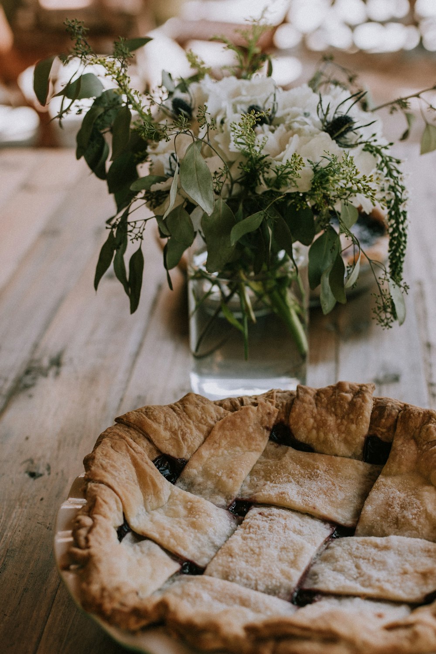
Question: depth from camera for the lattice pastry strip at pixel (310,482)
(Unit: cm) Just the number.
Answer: 60.3

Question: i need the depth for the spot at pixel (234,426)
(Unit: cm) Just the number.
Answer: 63.4

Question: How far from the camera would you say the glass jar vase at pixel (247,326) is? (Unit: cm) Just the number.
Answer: 73.7

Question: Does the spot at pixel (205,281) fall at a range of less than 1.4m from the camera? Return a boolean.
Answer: true

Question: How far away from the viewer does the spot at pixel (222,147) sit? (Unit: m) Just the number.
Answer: 0.621

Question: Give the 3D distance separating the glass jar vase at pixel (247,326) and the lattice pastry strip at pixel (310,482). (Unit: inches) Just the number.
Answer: 6.8

